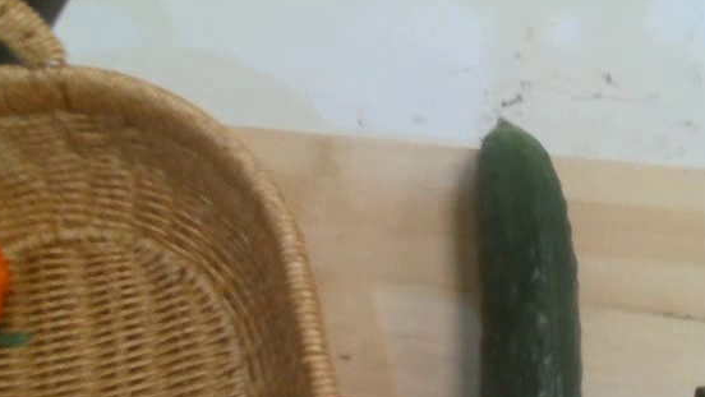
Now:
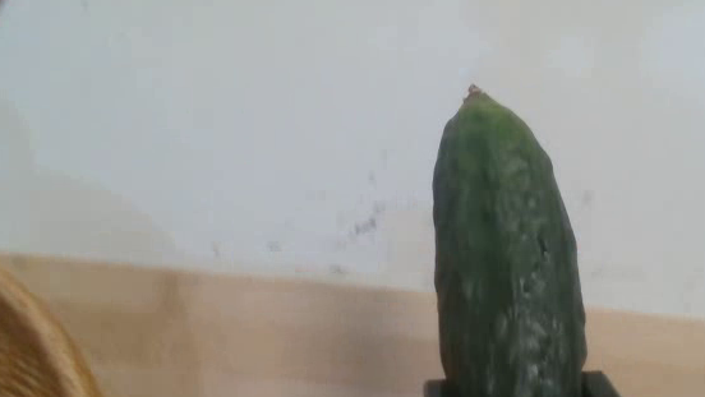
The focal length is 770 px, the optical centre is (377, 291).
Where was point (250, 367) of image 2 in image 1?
[406, 226]
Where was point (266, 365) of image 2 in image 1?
[421, 226]
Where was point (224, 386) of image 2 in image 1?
[380, 243]
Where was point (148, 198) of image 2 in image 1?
[291, 69]
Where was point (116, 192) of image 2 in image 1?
[259, 63]
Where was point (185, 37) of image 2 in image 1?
out of view
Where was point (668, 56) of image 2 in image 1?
out of view
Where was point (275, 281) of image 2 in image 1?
[427, 147]
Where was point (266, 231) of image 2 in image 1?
[410, 104]
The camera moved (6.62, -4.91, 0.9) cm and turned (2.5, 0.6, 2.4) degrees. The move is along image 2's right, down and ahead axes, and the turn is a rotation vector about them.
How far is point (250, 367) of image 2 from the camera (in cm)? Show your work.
Same point in image 1: (406, 226)
Lens distortion: small
Without the rotation = (406, 226) rotated by (-2.5, -0.6, -2.4) degrees = (396, 259)
Disparity in x = 396 - 250 = 146 px
Pixels from centre = 396 - 377 = 19 px
Depth = (focal length * move right - pixels from centre * move ahead) / disparity = (770 * 6.62 - 19 * 0.9) / 146 = (5097.4 - 17.1) / 146 = 5080.3 / 146 = 34.8 cm
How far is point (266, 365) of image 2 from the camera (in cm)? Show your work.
Same point in image 1: (421, 226)
Lens distortion: small
Without the rotation = (421, 226) rotated by (-2.5, -0.6, -2.4) degrees = (411, 258)
Disparity in x = 411 - 266 = 145 px
Pixels from centre = 411 - 377 = 34 px
Depth = (focal length * move right - pixels from centre * move ahead) / disparity = (770 * 6.62 - 34 * 0.9) / 145 = (5097.4 - 30.6) / 145 = 5066.8 / 145 = 34.9 cm
